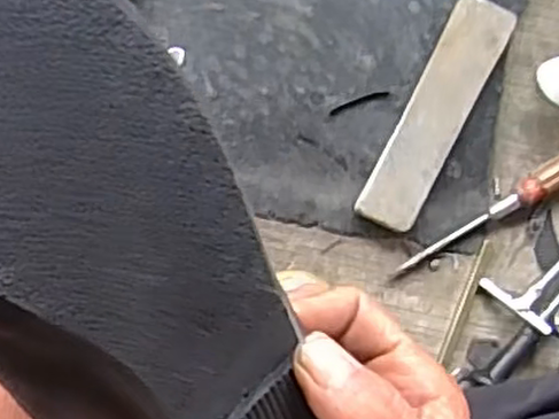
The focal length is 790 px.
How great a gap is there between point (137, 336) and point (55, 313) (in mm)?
27

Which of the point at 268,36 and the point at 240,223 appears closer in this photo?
the point at 240,223

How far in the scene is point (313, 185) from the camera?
65.2 cm

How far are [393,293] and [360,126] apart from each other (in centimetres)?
13.8

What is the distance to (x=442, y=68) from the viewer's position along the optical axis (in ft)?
2.126

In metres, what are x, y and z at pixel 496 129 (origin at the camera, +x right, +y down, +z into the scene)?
(0.172, -0.063, 0.675)

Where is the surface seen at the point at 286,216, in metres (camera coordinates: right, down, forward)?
(0.005, 0.006, 0.652)

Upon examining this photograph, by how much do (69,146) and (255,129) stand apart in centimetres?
46.0

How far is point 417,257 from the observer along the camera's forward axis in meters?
0.662

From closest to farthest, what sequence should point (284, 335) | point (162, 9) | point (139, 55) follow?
point (139, 55), point (284, 335), point (162, 9)

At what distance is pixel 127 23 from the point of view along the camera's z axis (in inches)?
7.61

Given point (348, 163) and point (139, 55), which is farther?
point (348, 163)

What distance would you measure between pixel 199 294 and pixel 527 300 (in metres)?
0.494

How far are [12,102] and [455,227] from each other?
1.738 feet

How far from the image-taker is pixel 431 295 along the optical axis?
670 millimetres

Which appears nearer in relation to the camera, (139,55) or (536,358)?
(139,55)

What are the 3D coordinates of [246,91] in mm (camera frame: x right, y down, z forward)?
(-28, -92, 639)

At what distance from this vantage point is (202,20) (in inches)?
25.00

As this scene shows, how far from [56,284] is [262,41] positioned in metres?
0.480

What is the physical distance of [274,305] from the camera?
0.242 m

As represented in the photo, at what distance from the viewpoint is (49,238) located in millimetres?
184

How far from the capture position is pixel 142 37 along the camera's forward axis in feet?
0.644

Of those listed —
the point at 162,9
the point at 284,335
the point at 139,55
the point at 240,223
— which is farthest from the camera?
the point at 162,9
